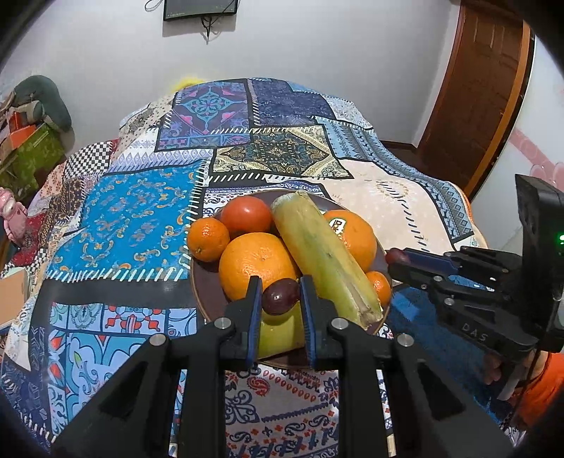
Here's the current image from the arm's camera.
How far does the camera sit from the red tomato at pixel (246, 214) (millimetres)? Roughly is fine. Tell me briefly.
Estimated at 187 millimetres.

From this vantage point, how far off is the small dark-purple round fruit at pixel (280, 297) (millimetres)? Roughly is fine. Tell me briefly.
The small dark-purple round fruit at pixel (280, 297) sits about 112 millimetres away.

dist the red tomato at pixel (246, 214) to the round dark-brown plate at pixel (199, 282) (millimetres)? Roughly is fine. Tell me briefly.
About 71 millimetres, straight-line.

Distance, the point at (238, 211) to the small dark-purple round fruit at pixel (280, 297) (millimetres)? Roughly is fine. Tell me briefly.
The distance is about 99 millimetres.

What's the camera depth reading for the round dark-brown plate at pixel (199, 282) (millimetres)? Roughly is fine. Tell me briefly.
168 millimetres from the camera.

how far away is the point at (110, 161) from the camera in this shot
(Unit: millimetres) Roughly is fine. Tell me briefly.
That's 567 millimetres.

